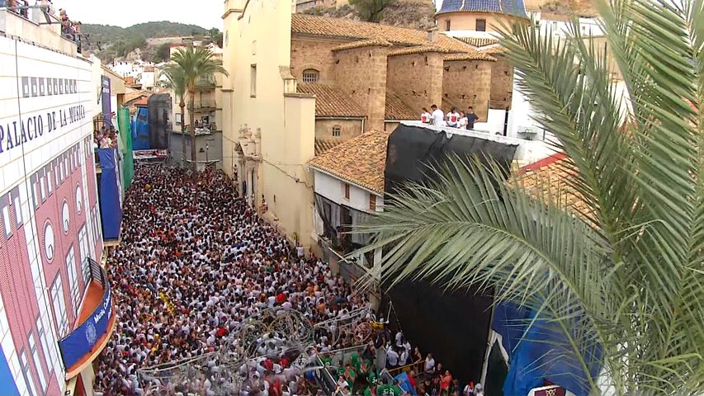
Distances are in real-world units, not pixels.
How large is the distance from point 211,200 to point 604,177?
26792 mm

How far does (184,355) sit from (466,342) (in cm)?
649

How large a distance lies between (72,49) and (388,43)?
41.5 ft

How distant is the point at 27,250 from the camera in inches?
322

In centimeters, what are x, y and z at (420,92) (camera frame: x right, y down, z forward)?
(297, -455, 2522)

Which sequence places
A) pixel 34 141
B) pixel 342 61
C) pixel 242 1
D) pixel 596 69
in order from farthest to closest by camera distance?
pixel 242 1 → pixel 342 61 → pixel 34 141 → pixel 596 69

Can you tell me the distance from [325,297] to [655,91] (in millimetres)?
13952

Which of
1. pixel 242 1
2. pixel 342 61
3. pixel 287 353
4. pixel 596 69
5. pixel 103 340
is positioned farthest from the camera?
pixel 242 1

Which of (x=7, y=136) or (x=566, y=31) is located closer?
(x=566, y=31)

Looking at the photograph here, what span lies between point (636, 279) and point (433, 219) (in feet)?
5.02

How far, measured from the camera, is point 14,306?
23.6ft

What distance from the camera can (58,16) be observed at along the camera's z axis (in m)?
14.5

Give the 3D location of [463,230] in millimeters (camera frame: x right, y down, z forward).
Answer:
(806, 236, 4215)

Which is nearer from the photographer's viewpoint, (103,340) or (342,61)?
(103,340)

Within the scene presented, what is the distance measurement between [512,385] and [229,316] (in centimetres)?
742

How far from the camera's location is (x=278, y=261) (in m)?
20.3

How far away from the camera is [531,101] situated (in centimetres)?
425

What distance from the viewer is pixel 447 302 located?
13.6 metres

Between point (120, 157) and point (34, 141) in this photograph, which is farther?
point (120, 157)

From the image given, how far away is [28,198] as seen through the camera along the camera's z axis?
8.34 m

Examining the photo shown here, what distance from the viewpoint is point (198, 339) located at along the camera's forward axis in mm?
14062

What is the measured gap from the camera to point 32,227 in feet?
28.1

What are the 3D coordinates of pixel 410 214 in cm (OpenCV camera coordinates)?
(44, 12, 440)
